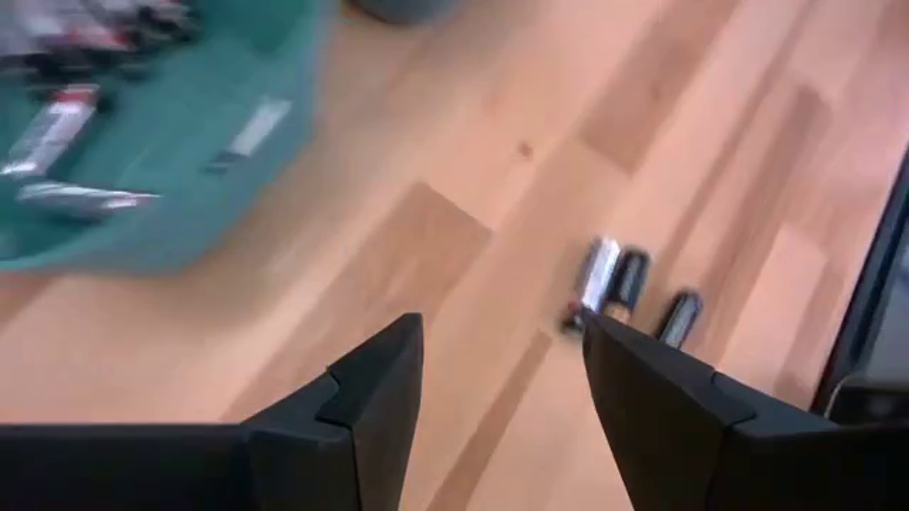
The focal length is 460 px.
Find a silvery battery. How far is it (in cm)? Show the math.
Location: (61, 119)
Edges: (14, 178), (90, 84)
Size in the image = √((90 − 14)² + (178 − 84)²) = 121 px
Real size ≈ 4.9 cm
Depth = focal length × real size / size in the image = 460 × 4.9 / 121 = 18.6 cm
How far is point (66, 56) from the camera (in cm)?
19.6
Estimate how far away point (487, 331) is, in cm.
21.8
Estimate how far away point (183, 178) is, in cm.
20.2
